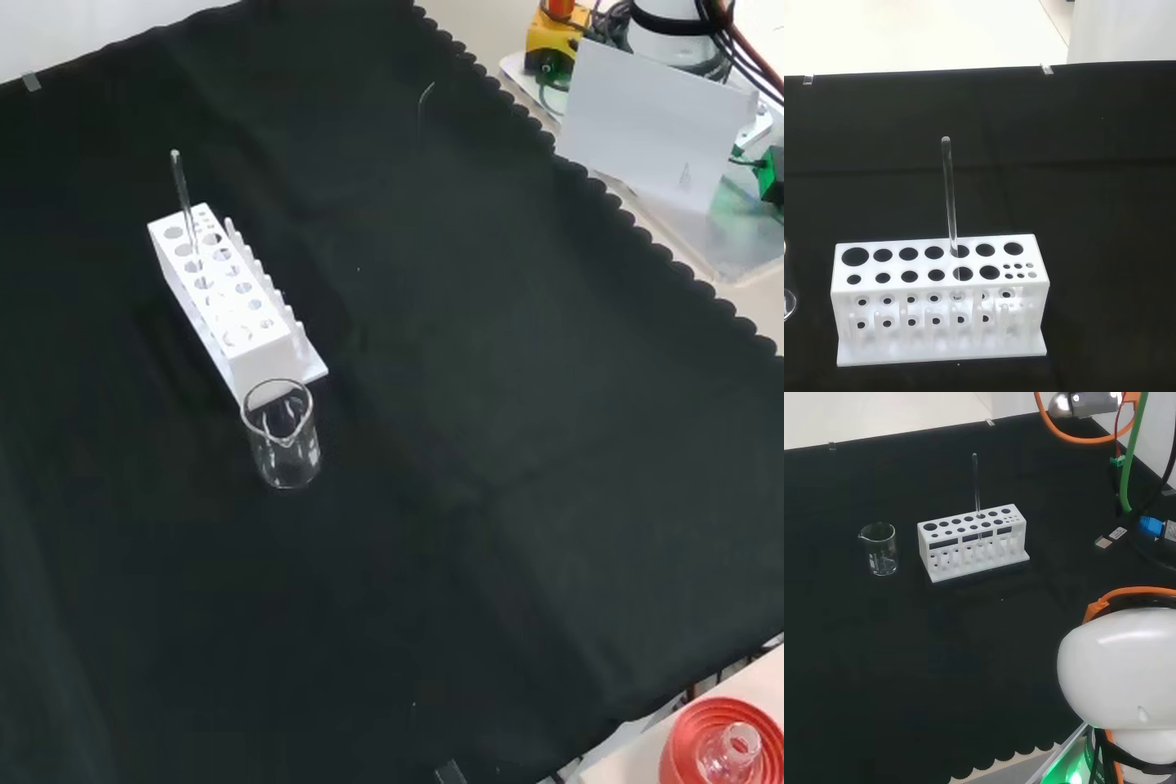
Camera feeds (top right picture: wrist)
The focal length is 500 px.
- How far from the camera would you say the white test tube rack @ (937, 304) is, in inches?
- About 21.6 in.
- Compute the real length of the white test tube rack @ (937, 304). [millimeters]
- Best guess, 226 mm.
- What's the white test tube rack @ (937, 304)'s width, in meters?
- Roughly 0.132 m.
